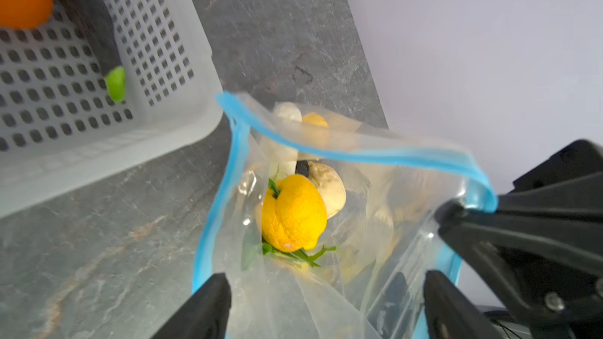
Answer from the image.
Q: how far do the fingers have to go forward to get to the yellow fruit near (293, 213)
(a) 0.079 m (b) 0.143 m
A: b
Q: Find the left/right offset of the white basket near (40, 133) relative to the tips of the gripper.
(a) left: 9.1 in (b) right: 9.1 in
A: a
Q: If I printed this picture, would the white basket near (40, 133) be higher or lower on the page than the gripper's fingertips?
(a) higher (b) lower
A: a
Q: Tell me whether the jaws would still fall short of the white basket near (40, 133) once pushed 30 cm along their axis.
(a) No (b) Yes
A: a
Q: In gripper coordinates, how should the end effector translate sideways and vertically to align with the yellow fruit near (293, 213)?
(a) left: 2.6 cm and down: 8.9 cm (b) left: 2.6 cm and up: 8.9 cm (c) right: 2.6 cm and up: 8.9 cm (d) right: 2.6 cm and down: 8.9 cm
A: a
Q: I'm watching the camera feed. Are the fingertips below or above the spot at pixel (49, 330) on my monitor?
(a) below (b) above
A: b
